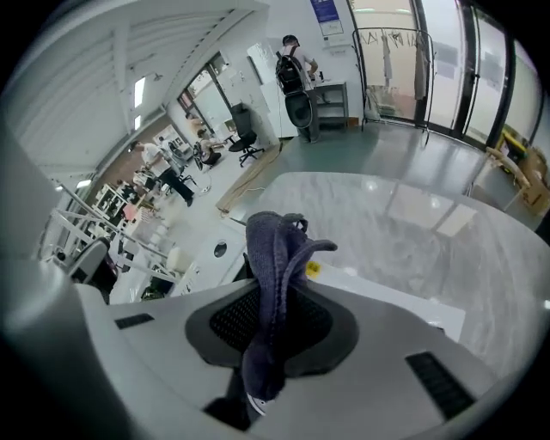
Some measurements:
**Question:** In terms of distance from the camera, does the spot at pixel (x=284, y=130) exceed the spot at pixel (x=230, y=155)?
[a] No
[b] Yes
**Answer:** a

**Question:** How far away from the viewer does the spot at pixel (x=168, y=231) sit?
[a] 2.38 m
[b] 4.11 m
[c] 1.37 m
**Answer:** a

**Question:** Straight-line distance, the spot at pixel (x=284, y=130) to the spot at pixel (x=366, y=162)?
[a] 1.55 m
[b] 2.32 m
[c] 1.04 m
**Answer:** a

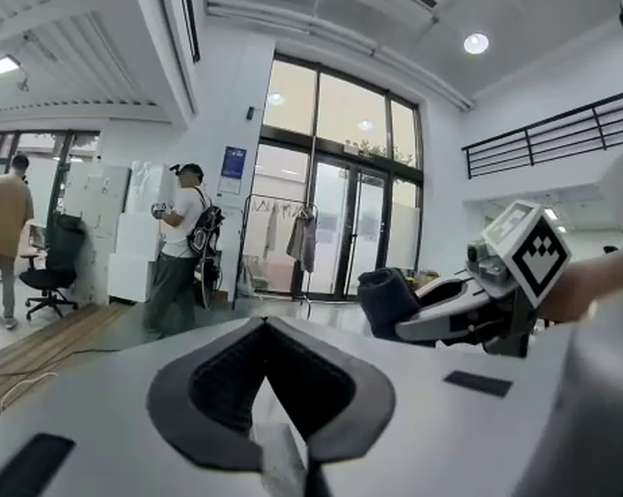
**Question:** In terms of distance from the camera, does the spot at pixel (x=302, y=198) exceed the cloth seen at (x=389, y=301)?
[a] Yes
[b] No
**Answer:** a

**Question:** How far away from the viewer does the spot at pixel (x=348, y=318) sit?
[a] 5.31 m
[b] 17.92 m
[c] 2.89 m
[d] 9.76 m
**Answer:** c

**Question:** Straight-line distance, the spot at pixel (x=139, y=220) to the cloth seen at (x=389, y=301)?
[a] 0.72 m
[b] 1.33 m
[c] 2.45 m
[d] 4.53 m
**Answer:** c

